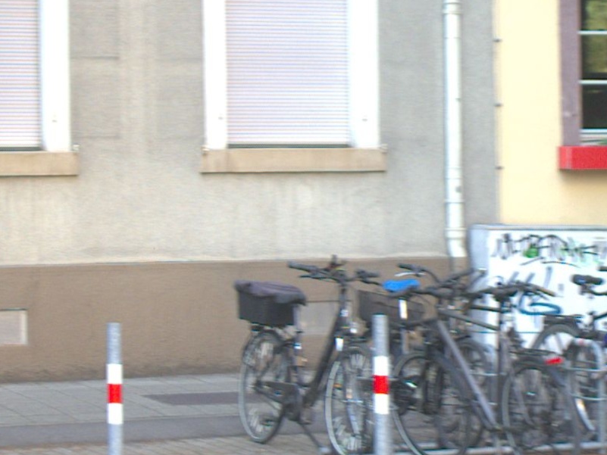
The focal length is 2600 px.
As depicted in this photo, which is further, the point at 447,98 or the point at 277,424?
the point at 447,98

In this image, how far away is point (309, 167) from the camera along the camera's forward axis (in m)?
19.9

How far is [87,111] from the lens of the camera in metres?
19.3

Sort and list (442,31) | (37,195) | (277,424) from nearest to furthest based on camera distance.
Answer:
(277,424), (37,195), (442,31)

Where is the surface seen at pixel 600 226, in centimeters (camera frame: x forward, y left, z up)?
(2046, -233, 0)

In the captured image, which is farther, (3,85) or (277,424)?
(3,85)

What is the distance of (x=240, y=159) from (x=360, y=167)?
0.98 metres

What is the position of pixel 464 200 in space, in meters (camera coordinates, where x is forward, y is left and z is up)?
(20.46, -1.26, 0.21)

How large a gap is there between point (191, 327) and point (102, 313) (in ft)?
2.34

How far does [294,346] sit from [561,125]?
511cm

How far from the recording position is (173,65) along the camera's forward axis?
1957cm

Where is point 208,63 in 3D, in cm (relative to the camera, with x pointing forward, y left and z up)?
(1965, 72, 124)

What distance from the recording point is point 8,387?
18690 mm

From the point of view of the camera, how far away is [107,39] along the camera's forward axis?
19.4 m

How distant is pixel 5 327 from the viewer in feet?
62.6

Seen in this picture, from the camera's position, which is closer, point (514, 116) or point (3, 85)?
point (3, 85)

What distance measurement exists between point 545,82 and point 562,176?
29.5 inches

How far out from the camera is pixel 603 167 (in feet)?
68.1

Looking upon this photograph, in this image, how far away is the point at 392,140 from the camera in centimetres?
2025

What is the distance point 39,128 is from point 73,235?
0.84 meters

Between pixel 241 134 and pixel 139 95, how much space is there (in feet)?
2.85

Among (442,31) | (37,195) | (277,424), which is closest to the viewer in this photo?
(277,424)

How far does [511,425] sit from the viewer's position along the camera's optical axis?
14415 mm
